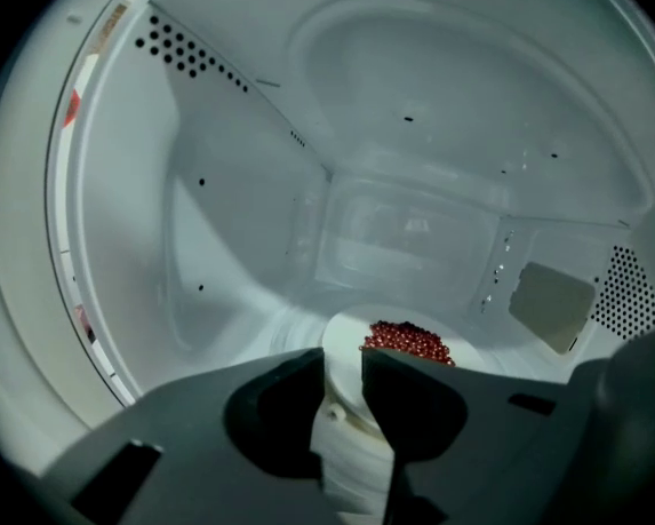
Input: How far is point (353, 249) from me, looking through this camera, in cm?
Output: 23.4
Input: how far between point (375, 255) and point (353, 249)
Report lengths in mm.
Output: 31
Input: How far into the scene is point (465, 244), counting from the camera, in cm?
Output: 19.5
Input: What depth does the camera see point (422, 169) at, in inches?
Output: 5.5
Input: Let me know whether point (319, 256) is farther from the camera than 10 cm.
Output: yes
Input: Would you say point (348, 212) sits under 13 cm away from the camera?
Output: no
